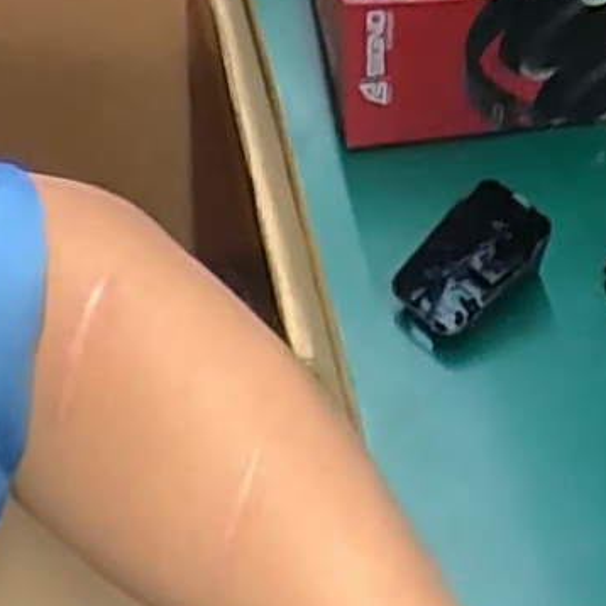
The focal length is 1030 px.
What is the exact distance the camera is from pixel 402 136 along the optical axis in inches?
20.74

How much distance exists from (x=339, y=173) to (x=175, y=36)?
0.643 ft

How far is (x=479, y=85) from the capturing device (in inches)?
19.40

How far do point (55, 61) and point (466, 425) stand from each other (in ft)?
1.265

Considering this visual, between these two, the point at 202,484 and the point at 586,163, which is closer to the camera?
the point at 202,484

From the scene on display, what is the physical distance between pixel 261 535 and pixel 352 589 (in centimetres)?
3.1

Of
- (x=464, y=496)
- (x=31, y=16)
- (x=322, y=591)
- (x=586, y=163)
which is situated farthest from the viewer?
(x=31, y=16)

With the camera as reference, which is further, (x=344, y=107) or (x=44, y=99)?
(x=44, y=99)

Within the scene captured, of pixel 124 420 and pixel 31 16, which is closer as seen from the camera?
pixel 124 420

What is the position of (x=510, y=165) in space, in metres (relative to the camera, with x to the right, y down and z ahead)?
(0.102, -0.068, 0.496)

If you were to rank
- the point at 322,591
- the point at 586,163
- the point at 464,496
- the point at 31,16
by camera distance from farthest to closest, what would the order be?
the point at 31,16, the point at 586,163, the point at 464,496, the point at 322,591

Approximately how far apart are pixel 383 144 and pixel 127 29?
0.223 m

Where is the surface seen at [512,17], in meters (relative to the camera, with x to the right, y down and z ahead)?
(0.095, -0.129, 0.457)

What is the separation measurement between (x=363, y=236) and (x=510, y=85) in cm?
10.4

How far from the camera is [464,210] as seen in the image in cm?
45.4

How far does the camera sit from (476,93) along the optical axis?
498mm

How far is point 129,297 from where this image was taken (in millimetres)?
316

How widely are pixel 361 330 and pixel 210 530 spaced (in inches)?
6.86

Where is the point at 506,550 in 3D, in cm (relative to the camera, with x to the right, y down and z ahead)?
(7.9, 9.7, 39.7)

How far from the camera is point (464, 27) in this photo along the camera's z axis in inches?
18.11

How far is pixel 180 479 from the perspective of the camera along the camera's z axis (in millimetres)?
308

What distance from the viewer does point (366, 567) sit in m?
0.310

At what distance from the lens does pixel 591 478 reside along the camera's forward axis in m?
0.405
